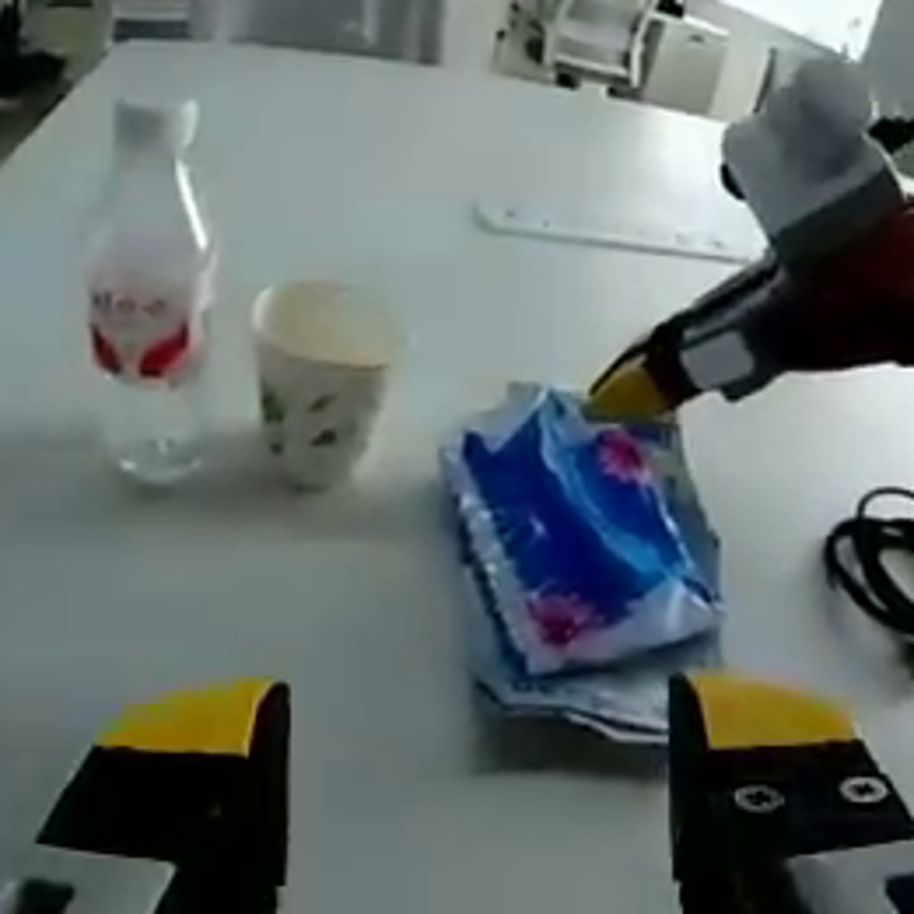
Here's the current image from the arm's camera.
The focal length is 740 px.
- the cup located at (306, 386) real-world length (mm): 94
- front-most of the small blue packet located at (586, 544), the bottle located at (152, 260): bottle
- true width of the cup located at (306, 386) (mm): 56
